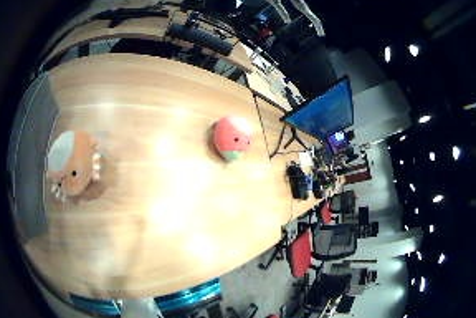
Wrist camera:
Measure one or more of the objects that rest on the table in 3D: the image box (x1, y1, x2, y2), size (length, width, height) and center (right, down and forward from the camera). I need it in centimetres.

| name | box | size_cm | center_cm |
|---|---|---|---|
| red plush toy | [213, 116, 251, 162] | [11.0, 8.0, 9.8] | [-2.9, -4.8, 35.0] |

